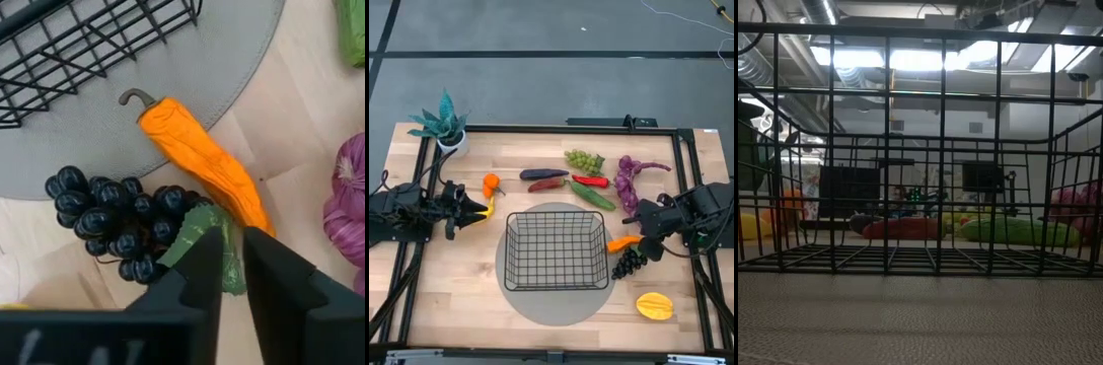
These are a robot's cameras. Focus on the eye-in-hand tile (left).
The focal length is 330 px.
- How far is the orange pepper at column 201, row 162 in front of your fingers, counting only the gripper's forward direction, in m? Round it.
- 0.11 metres
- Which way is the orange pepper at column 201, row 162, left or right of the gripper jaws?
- Left
